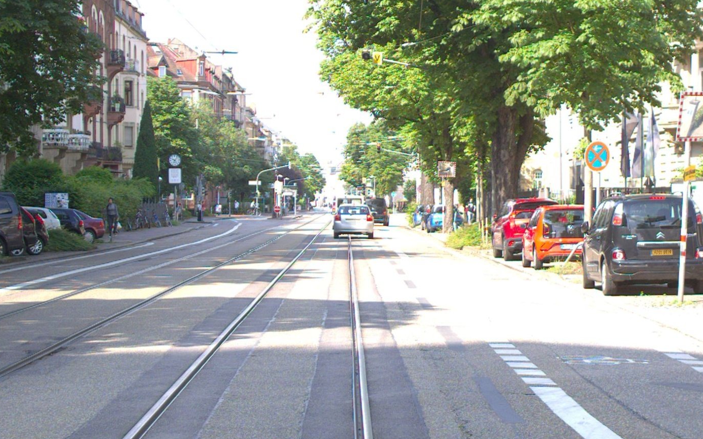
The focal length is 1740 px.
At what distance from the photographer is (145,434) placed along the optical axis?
11.1 meters

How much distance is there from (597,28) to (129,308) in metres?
15.0

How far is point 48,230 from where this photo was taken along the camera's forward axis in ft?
165

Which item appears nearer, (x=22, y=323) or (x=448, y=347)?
(x=448, y=347)

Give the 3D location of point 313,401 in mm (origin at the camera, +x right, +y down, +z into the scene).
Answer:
(-285, 1336, 12918)

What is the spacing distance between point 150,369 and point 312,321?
19.5ft

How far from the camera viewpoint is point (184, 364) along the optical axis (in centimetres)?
1561

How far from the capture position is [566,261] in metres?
37.1

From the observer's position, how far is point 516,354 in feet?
57.0

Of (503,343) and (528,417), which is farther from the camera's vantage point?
(503,343)

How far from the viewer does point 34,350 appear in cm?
1712

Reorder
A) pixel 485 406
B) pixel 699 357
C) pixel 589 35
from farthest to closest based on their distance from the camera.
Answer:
1. pixel 589 35
2. pixel 699 357
3. pixel 485 406

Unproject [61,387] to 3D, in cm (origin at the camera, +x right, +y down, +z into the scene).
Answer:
(-228, 131, 1373)

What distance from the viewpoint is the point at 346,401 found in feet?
42.5

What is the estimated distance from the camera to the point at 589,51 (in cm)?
3567

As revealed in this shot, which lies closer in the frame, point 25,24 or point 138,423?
point 138,423

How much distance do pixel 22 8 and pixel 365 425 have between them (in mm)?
41617

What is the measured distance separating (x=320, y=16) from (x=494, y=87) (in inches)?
264

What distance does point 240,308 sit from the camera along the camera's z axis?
2342 cm

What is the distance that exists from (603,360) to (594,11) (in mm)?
18319

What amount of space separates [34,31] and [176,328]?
116 ft

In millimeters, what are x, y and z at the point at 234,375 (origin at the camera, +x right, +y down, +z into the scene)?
(-987, 1314, 14748)

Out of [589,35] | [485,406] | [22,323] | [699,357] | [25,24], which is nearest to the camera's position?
[485,406]
